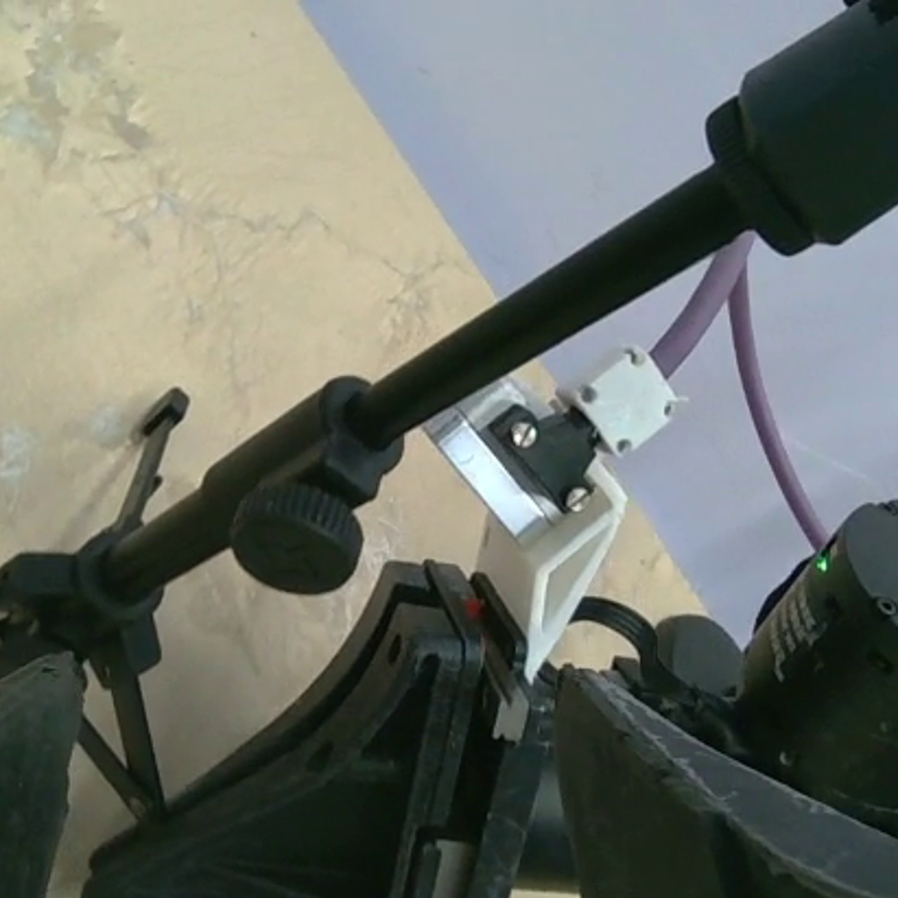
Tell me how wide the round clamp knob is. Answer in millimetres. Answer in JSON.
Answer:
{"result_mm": 21}
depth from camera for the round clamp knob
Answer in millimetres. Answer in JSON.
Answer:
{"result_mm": 151}
